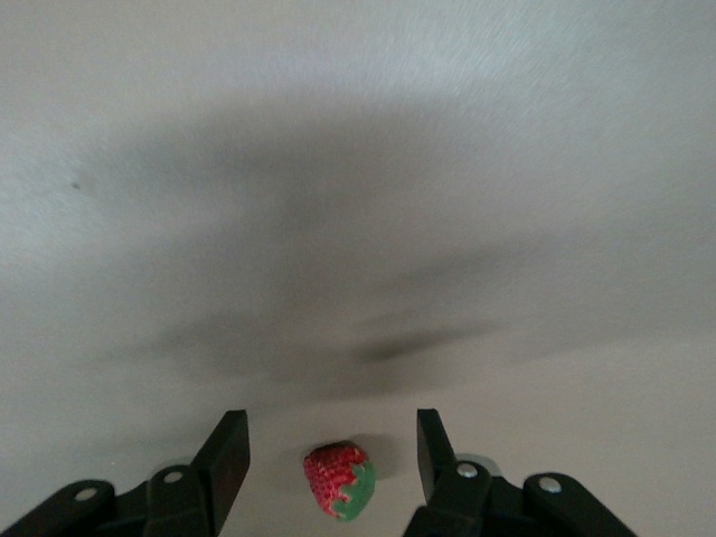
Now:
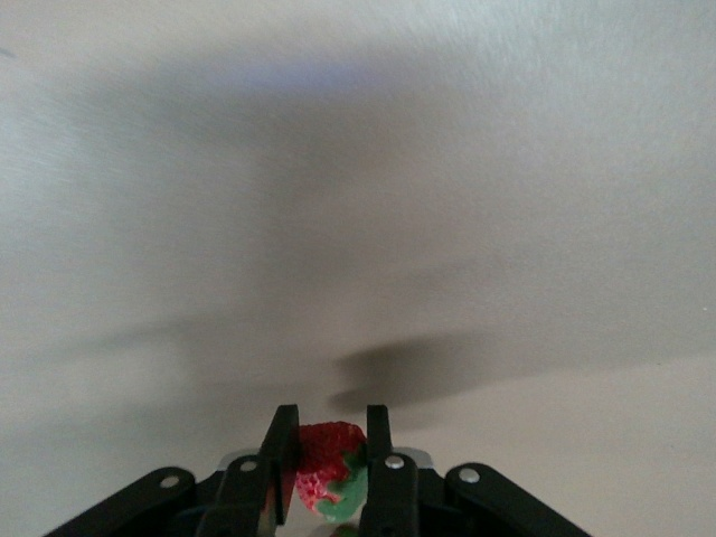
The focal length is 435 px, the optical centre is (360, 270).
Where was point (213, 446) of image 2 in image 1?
hidden
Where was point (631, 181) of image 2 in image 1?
[533, 270]
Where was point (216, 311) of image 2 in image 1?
[229, 370]
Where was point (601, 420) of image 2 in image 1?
[538, 452]
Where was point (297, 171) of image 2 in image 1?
[289, 267]
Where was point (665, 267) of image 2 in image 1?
[568, 331]
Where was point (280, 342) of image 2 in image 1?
[278, 393]
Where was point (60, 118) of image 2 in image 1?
[120, 232]
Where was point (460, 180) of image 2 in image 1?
[408, 271]
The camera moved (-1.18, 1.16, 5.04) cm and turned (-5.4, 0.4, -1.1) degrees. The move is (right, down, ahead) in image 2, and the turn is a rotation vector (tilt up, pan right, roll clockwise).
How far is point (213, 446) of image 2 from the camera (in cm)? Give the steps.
Same point in image 1: hidden, so can't triangulate
Estimated depth ≈ 19.6 cm
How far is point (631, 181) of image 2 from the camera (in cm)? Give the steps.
Same point in image 1: (533, 270)
Lens distortion: small
Without the rotation = (533, 270) rotated by (5.4, -0.4, 1.1) degrees = (531, 232)
Shift in x = 531 - 631 = -100 px
Pixels from centre = 531 - 360 = 171 px
Depth = (focal length * move right - pixels from centre * move ahead) / shift = (435 * (-1.18) - 171 * 5.04) / (-100) = (-513.3 - 861.84) / (-100) = -1375.14 / (-100) = 13.8 cm
